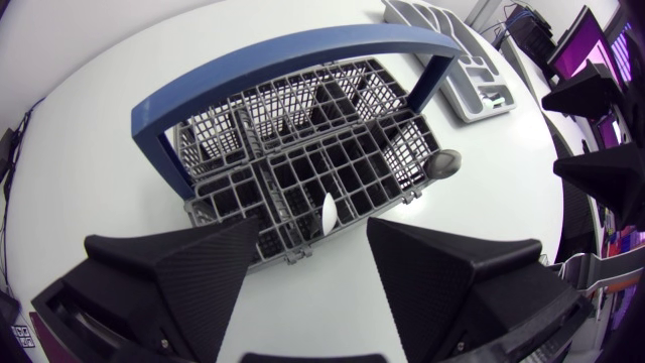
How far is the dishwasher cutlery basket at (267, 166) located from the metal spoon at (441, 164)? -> Best guess: 14.1 cm.
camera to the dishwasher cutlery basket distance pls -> I'd say 16.6 cm.
